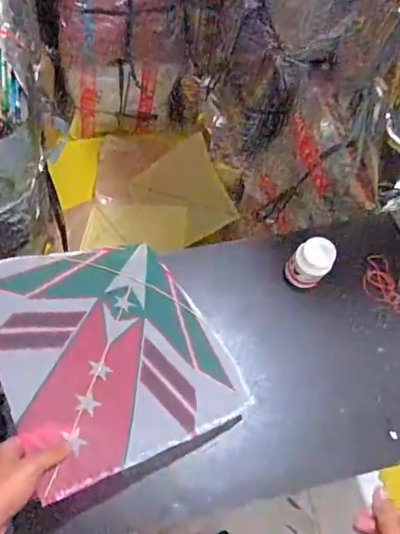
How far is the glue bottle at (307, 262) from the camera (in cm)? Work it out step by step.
Opposite edges: (289, 283), (331, 241)
Real size ≈ 9.7 cm
Size in pixels = √((331 - 289)² + (283 - 241)²) = 59 px
Focal length ≈ 510 px
Distance = focal length · real size / size in pixels = 510 · 9.7 / 59 = 83.8 cm
